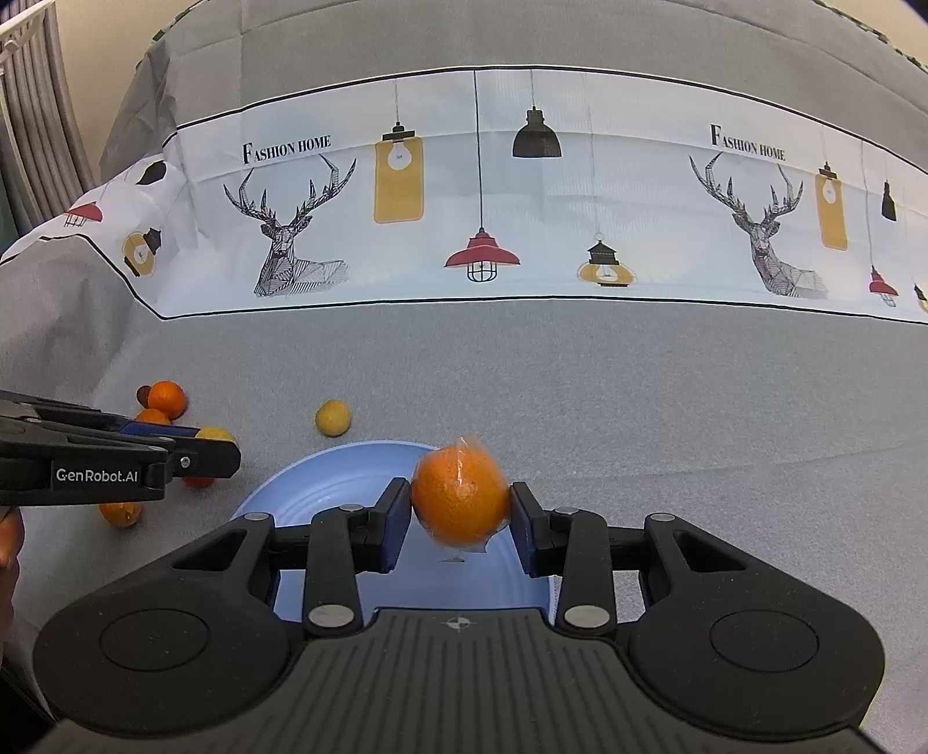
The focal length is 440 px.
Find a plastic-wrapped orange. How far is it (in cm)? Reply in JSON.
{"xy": [459, 488], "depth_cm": 13.5}
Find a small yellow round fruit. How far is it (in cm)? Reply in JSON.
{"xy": [333, 417], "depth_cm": 31.8}
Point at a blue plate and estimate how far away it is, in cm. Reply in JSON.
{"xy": [491, 579], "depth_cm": 23.1}
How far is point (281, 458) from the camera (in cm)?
31.0
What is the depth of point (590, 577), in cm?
6.8
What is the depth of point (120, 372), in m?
0.40
